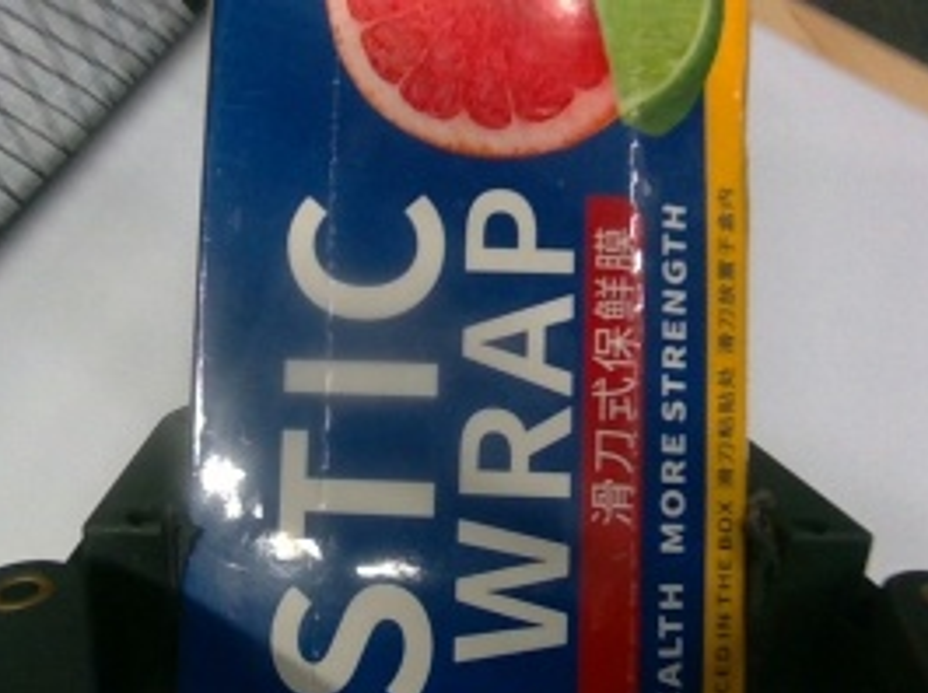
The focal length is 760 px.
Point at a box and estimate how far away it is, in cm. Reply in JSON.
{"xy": [460, 631], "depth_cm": 6.1}
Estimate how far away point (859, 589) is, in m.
0.065
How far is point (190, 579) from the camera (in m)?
0.061
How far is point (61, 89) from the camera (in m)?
0.292
